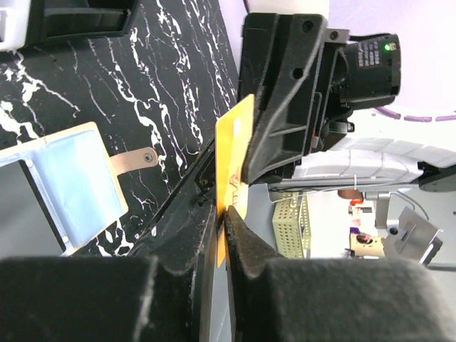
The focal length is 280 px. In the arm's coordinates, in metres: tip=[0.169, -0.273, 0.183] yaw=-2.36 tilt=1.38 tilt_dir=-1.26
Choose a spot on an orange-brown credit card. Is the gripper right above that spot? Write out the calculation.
Orange-brown credit card: pixel (235, 126)
Where the gripper would land: (30, 213)
Gap right in the picture: about -0.020 m (measured parallel to the ground, though from here the point appears right of the landing spot)
Gap up in the picture: about 0.037 m
Picture right, in the arm's axes = (cos(yaw), sin(yaw)) = (cos(-2.36), sin(-2.36)) = (-0.710, -0.704)
Picture up, in the arm's axes = (-sin(yaw), cos(yaw)) = (0.704, -0.710)
Move = gap right * picture right + gap up * picture up = -0.020 * (-0.710, -0.704) + 0.037 * (0.704, -0.710) = (0.040, -0.012) m
Target = tip + move = (0.169, -0.273) + (0.040, -0.012) = (0.209, -0.285) m
Distance to move = sqrt(0.040^2 + (-0.012)^2) = 0.042 m
Lined up (within 0.02 m)? 0.042 >= 0.02, so no
